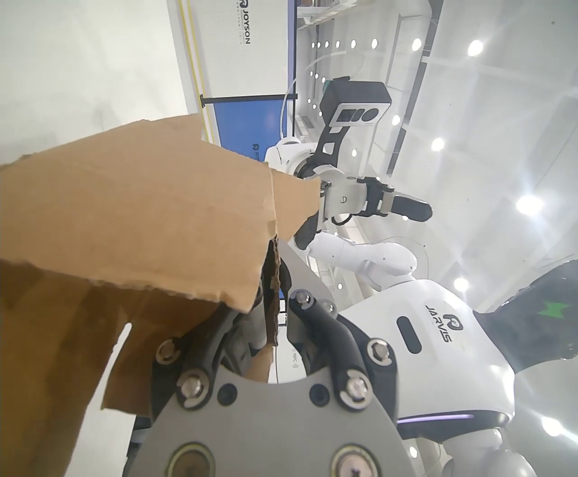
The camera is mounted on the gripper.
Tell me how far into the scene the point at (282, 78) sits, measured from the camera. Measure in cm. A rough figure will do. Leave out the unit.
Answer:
243
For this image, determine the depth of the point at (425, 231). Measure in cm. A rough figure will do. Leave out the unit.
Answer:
445
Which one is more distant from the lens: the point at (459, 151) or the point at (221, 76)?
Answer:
point at (459, 151)
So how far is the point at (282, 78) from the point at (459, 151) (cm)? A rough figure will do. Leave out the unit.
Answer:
345
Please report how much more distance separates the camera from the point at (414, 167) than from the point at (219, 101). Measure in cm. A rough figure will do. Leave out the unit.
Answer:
200
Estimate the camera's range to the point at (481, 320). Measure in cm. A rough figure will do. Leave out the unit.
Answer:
41
